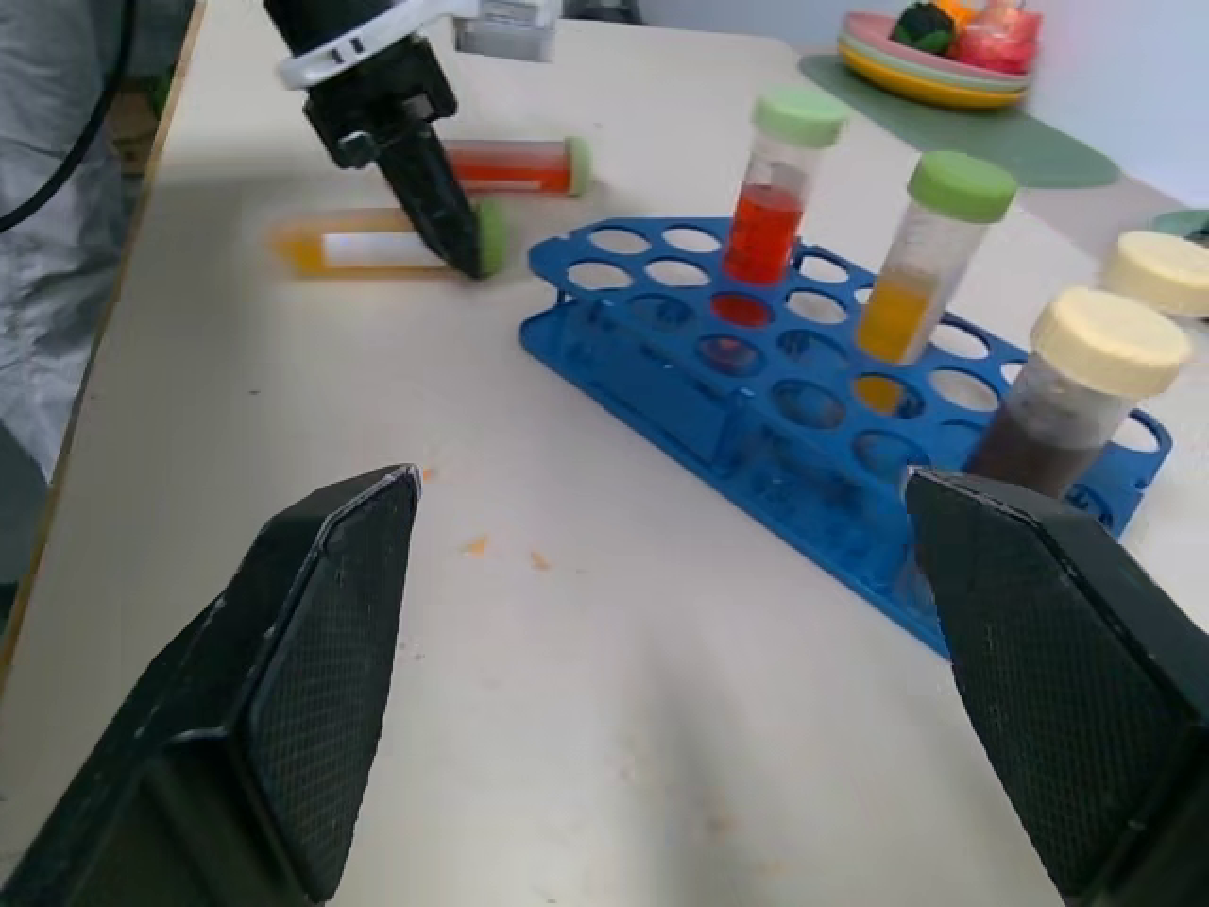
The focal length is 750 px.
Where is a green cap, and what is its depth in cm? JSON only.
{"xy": [964, 188], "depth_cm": 25.2}
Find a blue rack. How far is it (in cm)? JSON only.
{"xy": [703, 359], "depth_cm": 28.2}
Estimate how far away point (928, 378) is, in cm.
29.5
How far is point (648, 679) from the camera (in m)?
0.223
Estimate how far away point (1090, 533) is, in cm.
7.4
